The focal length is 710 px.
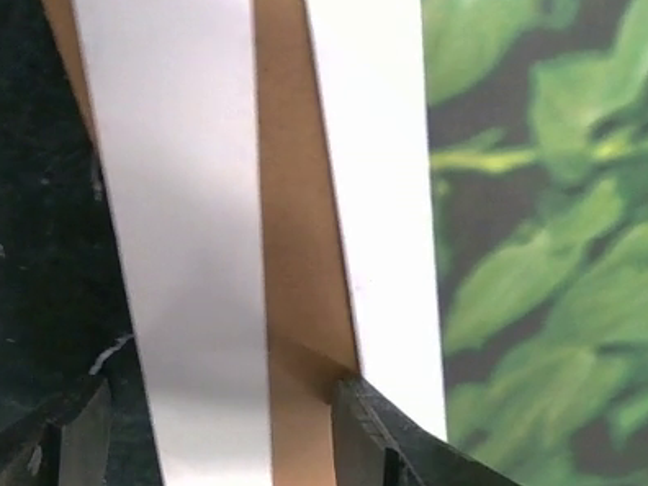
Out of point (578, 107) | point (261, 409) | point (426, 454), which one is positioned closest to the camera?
point (426, 454)

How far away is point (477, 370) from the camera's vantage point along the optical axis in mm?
152

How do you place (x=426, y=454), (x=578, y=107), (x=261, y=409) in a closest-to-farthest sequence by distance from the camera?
(x=426, y=454) → (x=578, y=107) → (x=261, y=409)

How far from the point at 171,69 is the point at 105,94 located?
1.1 centimetres

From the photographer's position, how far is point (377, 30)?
10.9cm

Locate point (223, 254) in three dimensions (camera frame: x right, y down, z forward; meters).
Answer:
(-0.018, 0.002, 0.128)

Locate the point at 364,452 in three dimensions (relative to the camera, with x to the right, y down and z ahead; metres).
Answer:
(0.006, 0.031, 0.102)

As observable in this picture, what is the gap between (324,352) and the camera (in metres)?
0.144

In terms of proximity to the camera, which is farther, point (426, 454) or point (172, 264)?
point (172, 264)

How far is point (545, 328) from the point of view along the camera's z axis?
147 mm

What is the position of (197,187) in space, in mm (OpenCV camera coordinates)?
(-22, -9, 120)

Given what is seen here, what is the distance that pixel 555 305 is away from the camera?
144 mm

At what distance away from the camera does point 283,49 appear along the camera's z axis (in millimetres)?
109

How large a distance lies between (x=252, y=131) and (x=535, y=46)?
0.045 meters

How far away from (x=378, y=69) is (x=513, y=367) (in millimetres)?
73

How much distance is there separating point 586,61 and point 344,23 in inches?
1.53

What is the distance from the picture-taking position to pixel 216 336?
13.8 centimetres

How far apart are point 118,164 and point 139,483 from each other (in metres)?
0.086

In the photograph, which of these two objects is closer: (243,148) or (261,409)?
(243,148)

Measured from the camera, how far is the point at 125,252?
0.124 m

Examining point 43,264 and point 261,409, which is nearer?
point 43,264

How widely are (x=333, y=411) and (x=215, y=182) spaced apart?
56 millimetres

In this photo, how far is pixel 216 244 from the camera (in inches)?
4.98
